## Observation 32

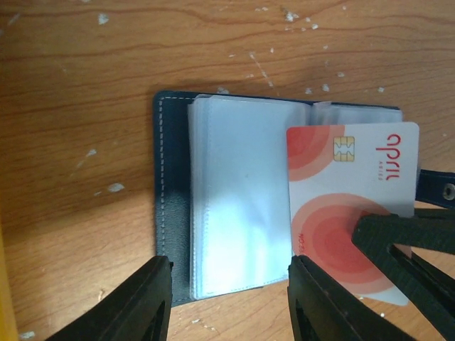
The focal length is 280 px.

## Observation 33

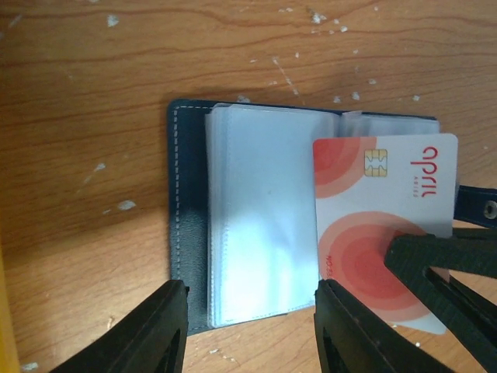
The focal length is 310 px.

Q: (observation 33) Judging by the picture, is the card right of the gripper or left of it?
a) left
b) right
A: b
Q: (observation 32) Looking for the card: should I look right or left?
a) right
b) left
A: a
